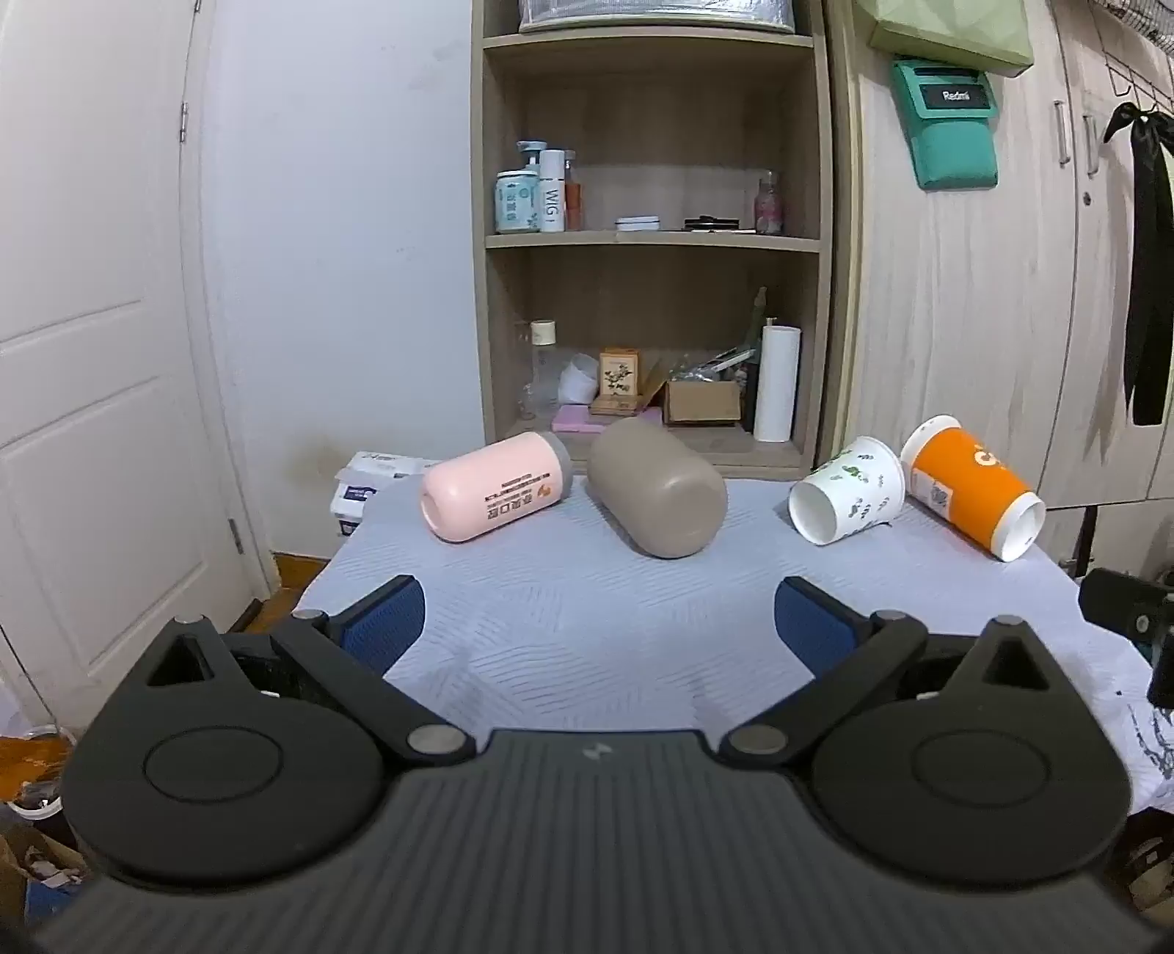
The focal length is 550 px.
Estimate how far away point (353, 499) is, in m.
0.936
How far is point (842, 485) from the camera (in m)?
0.373
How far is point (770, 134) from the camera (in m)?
0.823
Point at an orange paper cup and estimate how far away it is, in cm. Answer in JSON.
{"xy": [952, 472], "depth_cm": 39.1}
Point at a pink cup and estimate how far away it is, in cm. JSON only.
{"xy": [470, 494], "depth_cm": 38.0}
